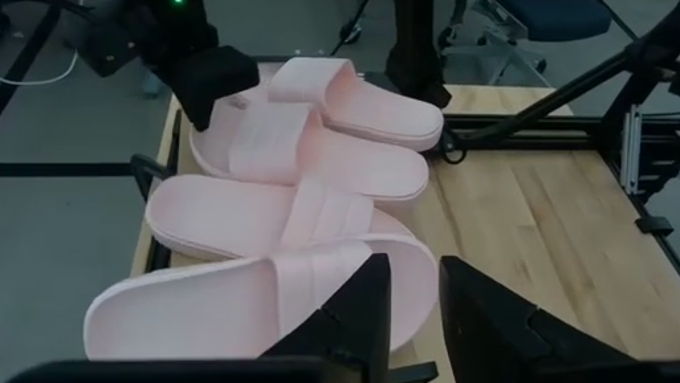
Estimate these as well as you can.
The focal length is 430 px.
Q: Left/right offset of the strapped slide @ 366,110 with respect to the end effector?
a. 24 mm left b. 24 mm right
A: a. 24 mm left
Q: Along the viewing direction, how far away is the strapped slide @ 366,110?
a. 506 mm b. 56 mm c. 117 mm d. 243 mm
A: a. 506 mm
